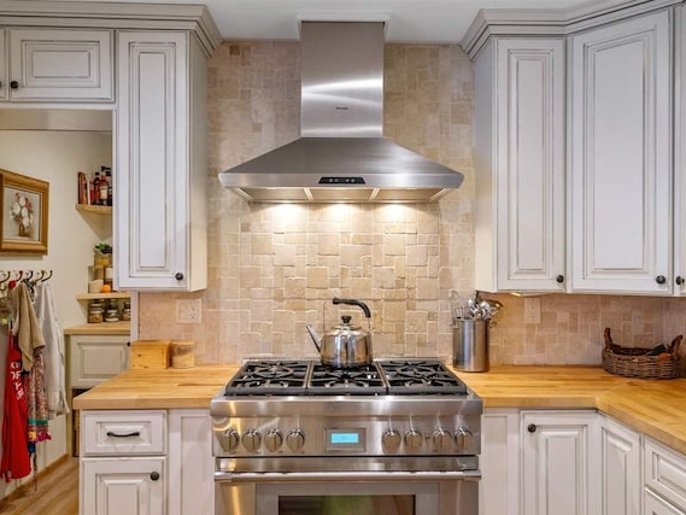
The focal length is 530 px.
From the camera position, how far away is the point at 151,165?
2.20m

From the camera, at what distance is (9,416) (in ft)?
9.78

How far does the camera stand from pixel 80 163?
13.4 ft

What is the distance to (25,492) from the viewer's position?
3.28 meters

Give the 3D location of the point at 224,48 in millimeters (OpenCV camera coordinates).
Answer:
(-571, -1008, 2542)

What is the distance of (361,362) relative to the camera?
2.26 metres

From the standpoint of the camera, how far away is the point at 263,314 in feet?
8.33

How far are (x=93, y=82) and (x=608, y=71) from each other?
2.12 metres

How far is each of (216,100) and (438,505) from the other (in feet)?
6.57

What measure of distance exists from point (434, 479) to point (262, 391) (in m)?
0.68

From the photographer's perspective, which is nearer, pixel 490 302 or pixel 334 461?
pixel 334 461

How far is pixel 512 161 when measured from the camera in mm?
2265

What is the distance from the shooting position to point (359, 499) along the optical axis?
72.9 inches

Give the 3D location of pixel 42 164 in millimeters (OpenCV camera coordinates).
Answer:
(-2036, -630, 3567)

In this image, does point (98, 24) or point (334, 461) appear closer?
point (334, 461)

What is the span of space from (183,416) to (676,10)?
2.43 m

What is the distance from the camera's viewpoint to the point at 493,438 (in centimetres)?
199

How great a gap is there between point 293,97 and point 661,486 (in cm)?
214

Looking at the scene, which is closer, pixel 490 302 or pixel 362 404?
pixel 362 404

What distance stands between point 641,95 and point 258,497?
6.89 ft

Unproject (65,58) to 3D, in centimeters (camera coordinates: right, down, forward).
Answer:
(-115, -82, 218)
